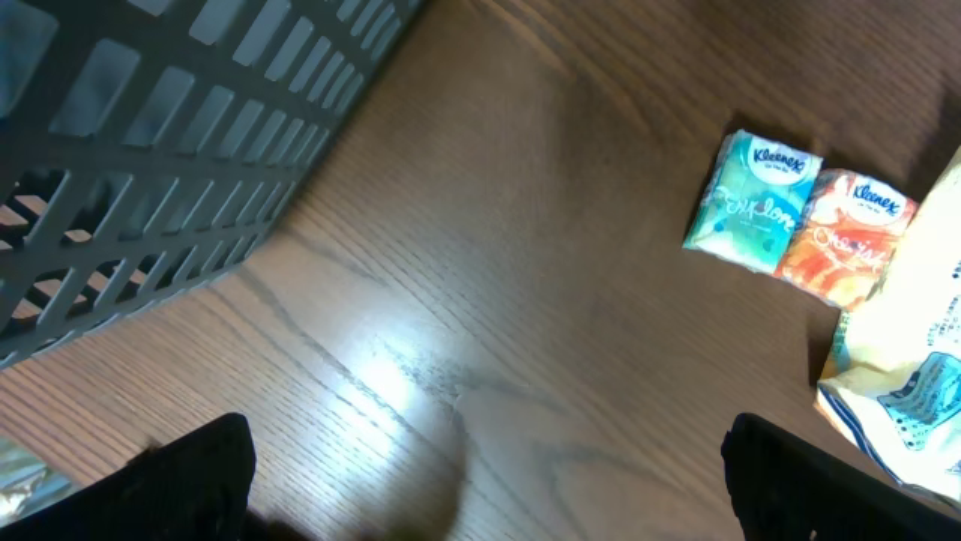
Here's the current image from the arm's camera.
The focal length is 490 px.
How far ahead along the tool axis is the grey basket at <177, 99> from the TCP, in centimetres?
8.9 centimetres
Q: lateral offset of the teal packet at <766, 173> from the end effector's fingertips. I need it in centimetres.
right by 16.5 centimetres
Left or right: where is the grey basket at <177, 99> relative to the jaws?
left
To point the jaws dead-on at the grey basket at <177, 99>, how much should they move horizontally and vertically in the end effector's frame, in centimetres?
left by 9.5 centimetres and up by 5.4 centimetres
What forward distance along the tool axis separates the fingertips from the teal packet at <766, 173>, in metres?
0.208 metres
